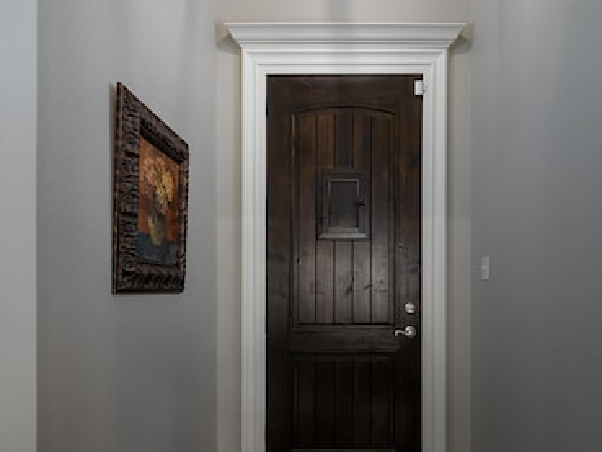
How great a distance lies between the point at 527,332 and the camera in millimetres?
2272

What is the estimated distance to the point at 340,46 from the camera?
3398 millimetres

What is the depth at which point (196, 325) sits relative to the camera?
9.49 ft

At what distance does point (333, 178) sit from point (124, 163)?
62.3 inches

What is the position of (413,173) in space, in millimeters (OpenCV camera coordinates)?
(630, -284, 3341)

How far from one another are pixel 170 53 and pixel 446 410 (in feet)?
7.41

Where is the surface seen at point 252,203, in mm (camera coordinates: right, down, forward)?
(-264, -118, 3360)

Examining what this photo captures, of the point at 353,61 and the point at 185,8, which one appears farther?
the point at 353,61

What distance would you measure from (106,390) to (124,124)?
32.8 inches

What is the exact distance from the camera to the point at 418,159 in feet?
11.0

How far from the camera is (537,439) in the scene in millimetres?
2084

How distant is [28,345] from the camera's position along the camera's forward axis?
3.44 feet

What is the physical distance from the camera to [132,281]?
204 cm

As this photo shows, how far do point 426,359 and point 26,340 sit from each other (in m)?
2.52

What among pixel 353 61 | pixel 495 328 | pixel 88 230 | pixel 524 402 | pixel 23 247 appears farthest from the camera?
pixel 353 61

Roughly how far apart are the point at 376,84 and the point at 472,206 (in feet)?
2.84

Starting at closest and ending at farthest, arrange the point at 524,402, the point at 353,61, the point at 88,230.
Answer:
the point at 88,230 → the point at 524,402 → the point at 353,61

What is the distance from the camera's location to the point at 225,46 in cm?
349

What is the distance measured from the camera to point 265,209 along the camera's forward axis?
11.0 feet

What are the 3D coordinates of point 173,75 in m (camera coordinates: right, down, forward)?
(-0.53, -0.62, 2.66)

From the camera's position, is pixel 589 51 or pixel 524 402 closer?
pixel 589 51

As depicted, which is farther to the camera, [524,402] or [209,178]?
[209,178]

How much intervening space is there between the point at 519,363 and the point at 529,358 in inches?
5.1
